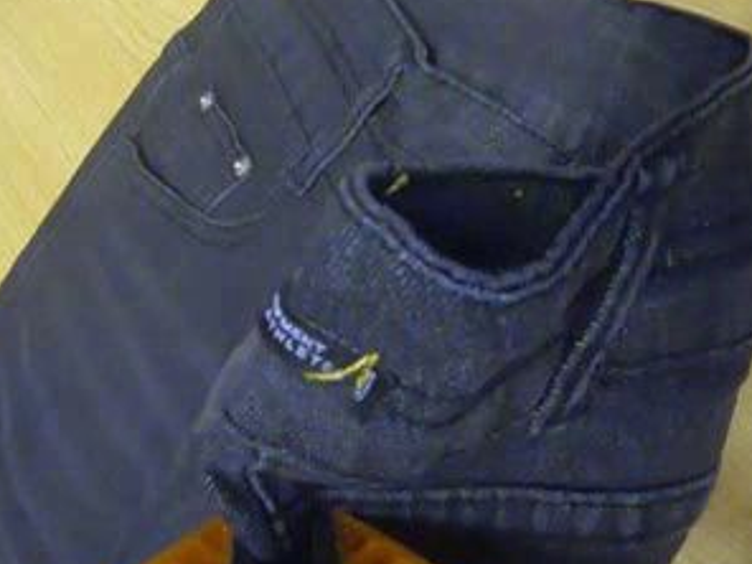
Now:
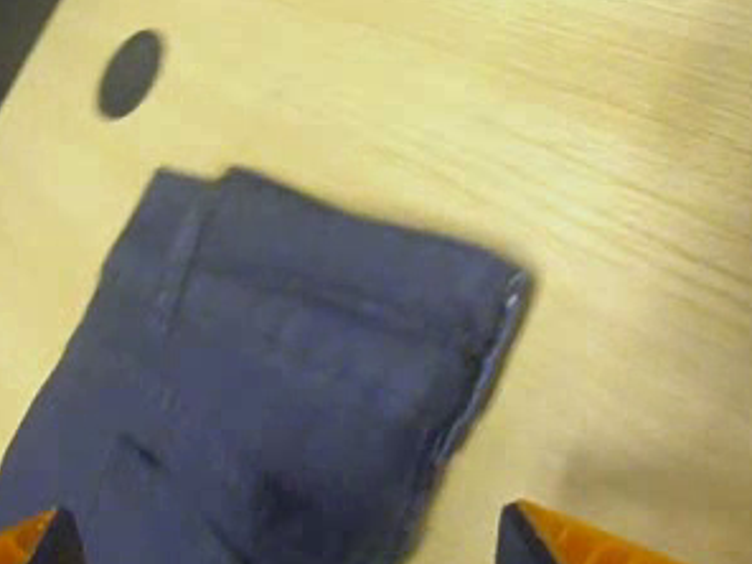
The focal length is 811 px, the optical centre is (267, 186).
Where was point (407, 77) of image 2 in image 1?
out of view
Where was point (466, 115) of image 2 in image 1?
out of view
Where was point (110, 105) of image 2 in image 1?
out of view
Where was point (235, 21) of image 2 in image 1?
out of view
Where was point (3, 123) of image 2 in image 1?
out of view
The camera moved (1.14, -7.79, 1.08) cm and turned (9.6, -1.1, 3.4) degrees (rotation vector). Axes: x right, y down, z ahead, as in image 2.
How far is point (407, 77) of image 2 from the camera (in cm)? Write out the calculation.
Match in image 1: out of view, so can't triangulate
Depth ≈ 29.3 cm
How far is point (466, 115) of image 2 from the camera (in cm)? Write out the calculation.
Match in image 1: out of view, so can't triangulate
Depth ≈ 26.7 cm
